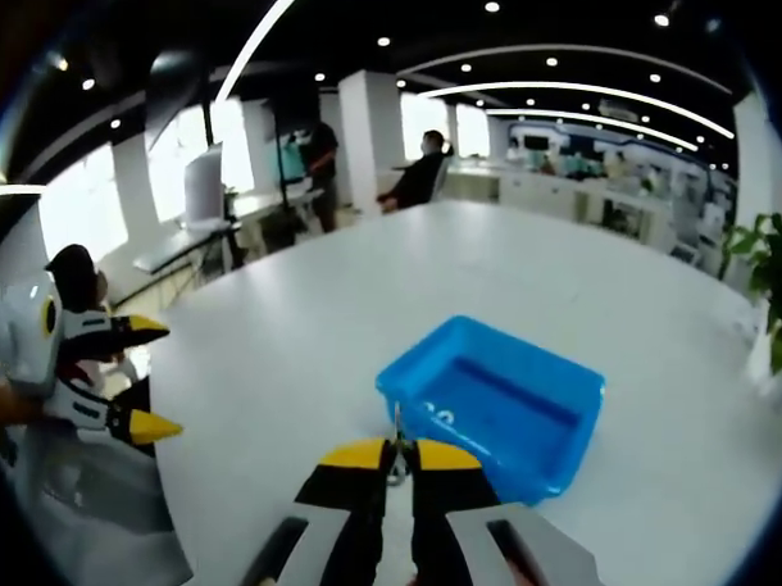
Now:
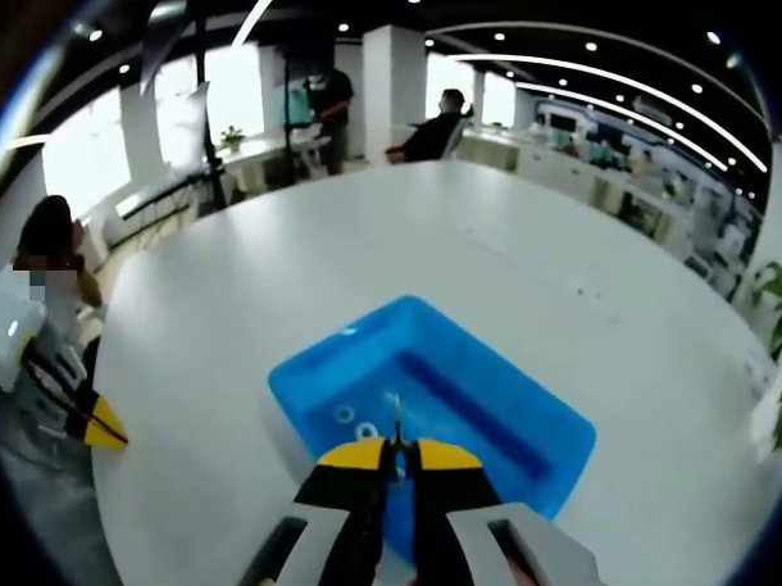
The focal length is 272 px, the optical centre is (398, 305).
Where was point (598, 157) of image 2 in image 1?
[574, 170]
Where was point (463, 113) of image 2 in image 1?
[444, 152]
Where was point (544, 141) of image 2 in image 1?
[521, 165]
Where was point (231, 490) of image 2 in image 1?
hidden
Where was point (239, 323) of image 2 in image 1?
[308, 359]
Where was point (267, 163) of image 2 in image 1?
[264, 219]
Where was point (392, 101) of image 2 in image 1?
[374, 147]
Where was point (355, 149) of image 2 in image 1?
[344, 198]
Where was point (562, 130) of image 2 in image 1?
[536, 150]
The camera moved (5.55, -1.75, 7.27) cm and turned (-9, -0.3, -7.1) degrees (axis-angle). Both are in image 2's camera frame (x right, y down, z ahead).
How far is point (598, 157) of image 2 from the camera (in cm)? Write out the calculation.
In image 1: (574, 170)
Lens distortion: too large to triangulate
Depth by eye ≈ 310.1 cm
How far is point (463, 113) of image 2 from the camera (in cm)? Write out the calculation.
In image 1: (444, 152)
Lens distortion: too large to triangulate
Depth by eye ≈ 137.5 cm
